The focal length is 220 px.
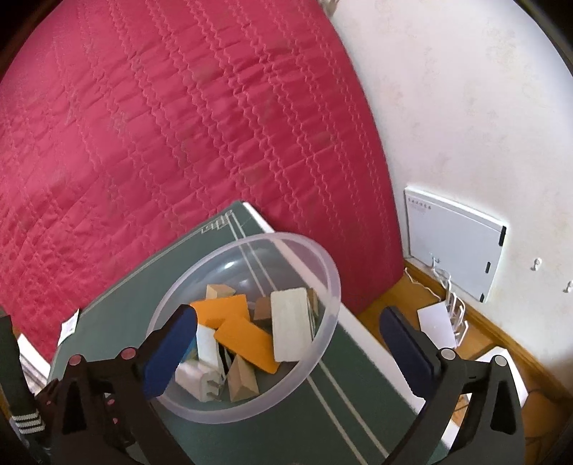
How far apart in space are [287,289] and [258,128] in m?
0.439

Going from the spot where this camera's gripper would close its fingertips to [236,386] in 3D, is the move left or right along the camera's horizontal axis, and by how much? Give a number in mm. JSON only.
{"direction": "left", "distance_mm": 41}

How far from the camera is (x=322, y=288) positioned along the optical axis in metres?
0.217

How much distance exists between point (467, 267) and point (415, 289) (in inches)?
14.33

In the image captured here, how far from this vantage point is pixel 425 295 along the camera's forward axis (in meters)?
0.849

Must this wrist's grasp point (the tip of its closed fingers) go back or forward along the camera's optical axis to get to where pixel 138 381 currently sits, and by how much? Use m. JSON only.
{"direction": "back", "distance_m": 0.081}

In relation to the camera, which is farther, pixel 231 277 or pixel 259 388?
pixel 231 277

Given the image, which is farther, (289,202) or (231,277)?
(289,202)

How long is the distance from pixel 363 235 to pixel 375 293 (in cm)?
33.0

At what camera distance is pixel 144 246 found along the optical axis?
49.9 cm

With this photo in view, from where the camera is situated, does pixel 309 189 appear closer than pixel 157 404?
No

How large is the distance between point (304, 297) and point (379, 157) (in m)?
0.678

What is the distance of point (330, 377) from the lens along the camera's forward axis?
0.142 meters

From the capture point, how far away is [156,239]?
0.507m

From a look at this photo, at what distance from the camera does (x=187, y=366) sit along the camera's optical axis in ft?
0.519

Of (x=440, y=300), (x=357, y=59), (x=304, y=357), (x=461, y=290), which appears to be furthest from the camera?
(x=440, y=300)

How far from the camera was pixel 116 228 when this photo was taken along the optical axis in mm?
452

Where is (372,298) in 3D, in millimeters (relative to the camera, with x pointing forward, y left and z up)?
(935, -391, -260)

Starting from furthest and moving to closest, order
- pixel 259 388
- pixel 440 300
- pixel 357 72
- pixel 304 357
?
pixel 440 300 > pixel 357 72 > pixel 259 388 > pixel 304 357

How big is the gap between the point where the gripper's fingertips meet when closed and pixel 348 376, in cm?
7.8

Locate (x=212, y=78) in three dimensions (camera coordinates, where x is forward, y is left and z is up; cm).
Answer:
(40.9, 18.5, 40.3)

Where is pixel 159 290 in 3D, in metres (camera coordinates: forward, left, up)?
(0.352, 0.237, -0.090)

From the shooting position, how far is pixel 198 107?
0.429m

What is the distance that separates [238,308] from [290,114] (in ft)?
1.686

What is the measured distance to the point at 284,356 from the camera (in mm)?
155

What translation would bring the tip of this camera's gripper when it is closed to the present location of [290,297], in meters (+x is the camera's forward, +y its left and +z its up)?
(0.044, -0.002, -0.008)

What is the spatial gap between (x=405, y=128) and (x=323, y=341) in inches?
26.72
